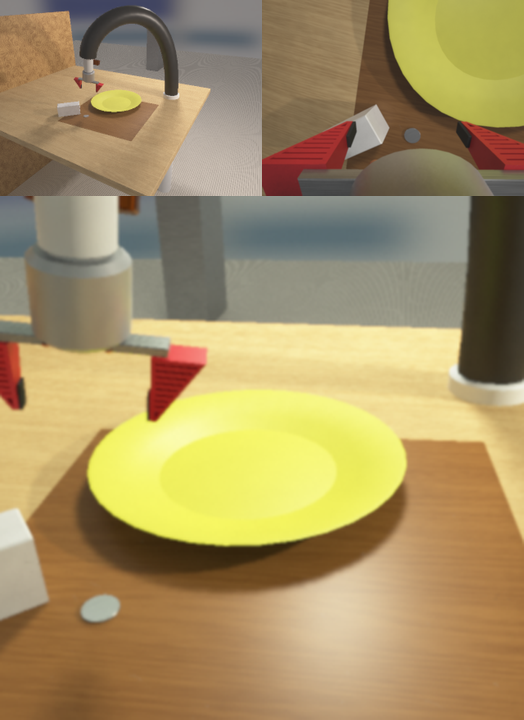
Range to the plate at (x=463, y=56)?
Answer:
20.2cm
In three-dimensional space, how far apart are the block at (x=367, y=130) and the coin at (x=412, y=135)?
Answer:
7.7cm
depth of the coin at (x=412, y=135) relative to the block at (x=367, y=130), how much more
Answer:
4.5cm
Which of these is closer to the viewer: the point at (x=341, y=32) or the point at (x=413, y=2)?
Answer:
The point at (x=413, y=2)
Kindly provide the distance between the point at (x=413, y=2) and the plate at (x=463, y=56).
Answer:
9.0cm
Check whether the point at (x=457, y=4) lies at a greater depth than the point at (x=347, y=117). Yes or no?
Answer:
No
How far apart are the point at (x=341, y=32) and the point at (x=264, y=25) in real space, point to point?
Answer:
12.3cm
